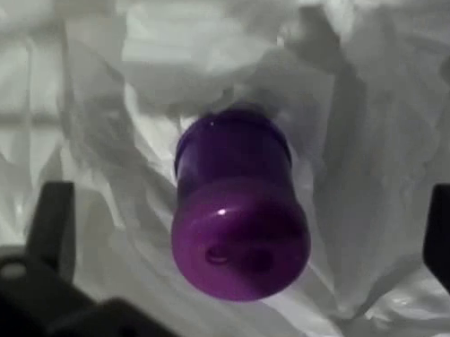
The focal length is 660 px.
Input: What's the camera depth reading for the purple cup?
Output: Roughly 206 mm.
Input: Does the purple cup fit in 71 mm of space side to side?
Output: Yes.
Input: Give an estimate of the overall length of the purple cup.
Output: Roughly 69 mm.
